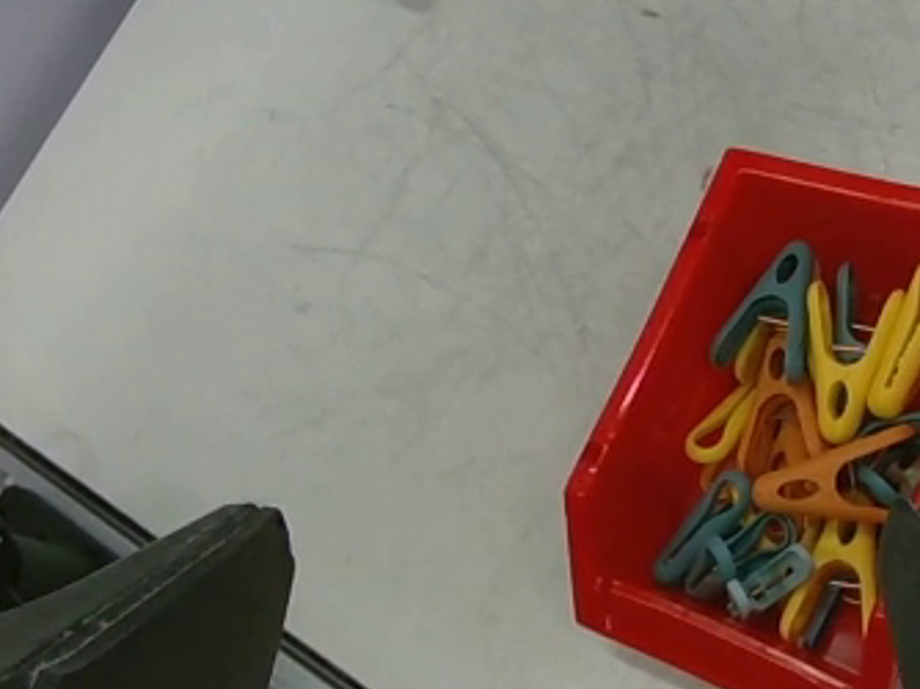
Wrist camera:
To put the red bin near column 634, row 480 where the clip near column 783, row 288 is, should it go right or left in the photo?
right
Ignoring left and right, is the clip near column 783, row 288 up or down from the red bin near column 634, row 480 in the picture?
up
